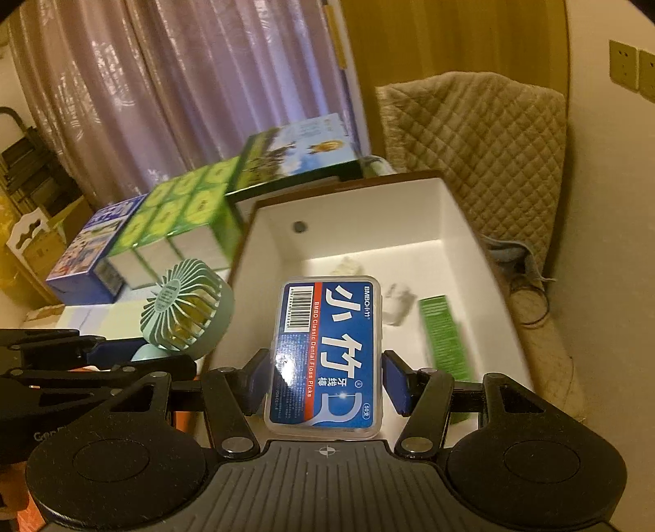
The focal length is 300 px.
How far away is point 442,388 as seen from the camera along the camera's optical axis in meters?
0.082

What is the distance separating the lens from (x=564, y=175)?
570 millimetres

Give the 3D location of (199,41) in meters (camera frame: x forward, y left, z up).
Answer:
(0.971, 0.574, 1.088)

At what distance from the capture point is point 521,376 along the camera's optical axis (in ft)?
0.583

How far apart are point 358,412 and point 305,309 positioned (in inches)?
2.01

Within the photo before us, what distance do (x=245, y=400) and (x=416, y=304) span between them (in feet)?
0.986

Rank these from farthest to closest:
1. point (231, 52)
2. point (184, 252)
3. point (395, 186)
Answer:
point (231, 52) → point (184, 252) → point (395, 186)

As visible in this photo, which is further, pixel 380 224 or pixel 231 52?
pixel 231 52

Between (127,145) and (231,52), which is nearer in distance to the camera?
(231,52)

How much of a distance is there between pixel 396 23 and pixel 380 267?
45.6 centimetres

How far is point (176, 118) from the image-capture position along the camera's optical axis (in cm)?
119.3

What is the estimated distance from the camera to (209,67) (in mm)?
1073

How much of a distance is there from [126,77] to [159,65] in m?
0.227

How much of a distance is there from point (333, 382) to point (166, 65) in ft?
5.234

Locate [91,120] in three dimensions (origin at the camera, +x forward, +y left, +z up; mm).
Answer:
(1154, 1319, 917)

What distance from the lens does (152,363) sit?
0.133 meters

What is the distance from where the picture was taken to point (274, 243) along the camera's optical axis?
435 millimetres

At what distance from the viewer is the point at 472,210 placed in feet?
1.981

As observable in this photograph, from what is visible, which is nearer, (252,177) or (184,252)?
(252,177)

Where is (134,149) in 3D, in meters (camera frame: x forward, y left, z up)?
(1.340, 1.065, 0.745)

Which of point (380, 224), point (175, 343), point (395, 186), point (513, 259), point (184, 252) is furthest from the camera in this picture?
point (513, 259)

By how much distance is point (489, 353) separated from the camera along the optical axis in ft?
0.828

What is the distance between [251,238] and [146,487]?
1.100ft
